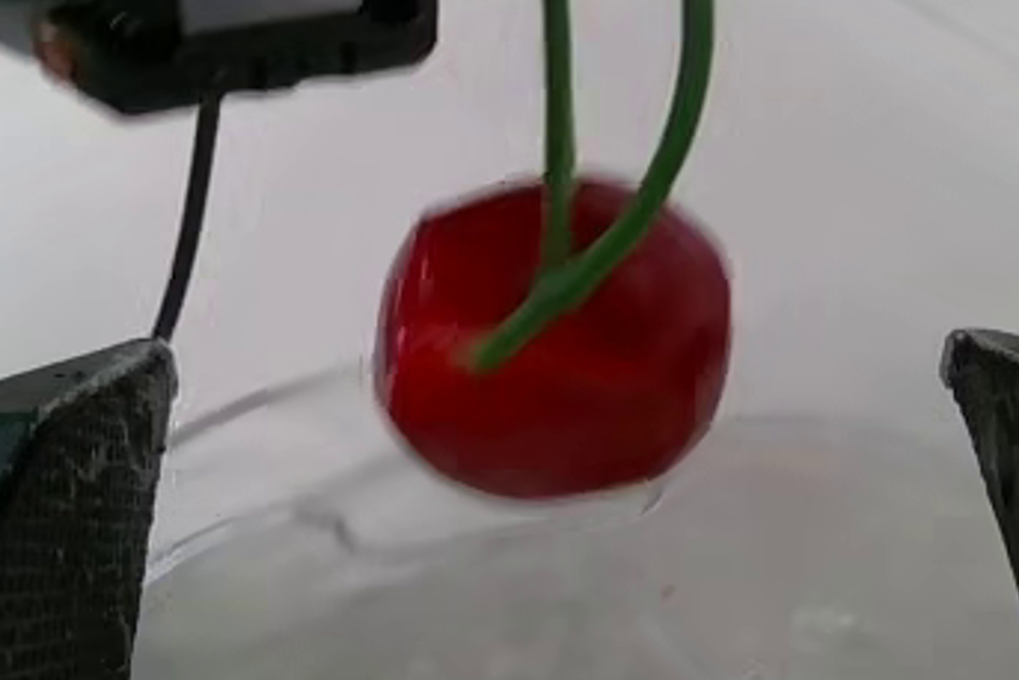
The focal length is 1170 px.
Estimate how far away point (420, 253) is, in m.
0.087
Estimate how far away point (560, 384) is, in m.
0.083
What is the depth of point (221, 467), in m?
0.293
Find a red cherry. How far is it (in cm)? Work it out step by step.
Position in the image: (613, 390)
Edges: (381, 312), (722, 380)
Size in the image = sqrt((722 - 381)^2 + (380 - 312)^2) = 348 px
True size: about 2.6 cm
Distance from the camera = focal length * true size / size in the image = 1170 * 2.6 / 348 = 8.7 cm
